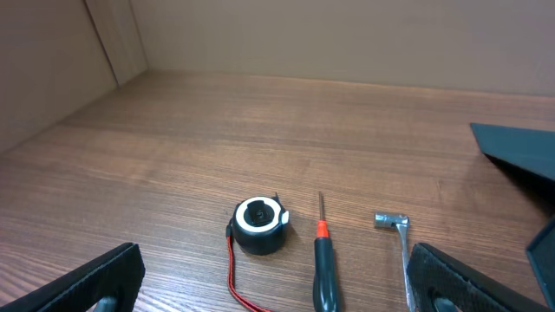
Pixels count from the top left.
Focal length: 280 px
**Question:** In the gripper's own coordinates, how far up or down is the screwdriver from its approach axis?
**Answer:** Down by 12.5 centimeters.

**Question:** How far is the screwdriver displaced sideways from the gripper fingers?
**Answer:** Right by 3.8 centimeters.

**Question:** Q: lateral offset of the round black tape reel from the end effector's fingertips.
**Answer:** Left by 1.6 centimeters.

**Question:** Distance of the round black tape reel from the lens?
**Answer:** 27.2 centimeters.

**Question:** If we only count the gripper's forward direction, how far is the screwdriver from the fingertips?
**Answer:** 8.0 centimeters.

